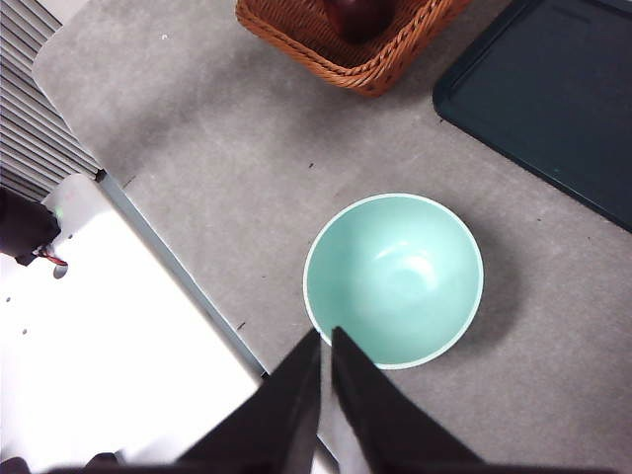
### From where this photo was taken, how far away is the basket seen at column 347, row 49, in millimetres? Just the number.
442

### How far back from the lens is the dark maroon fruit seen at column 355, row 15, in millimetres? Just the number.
400

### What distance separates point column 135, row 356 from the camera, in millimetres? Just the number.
404

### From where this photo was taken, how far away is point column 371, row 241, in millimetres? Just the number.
347

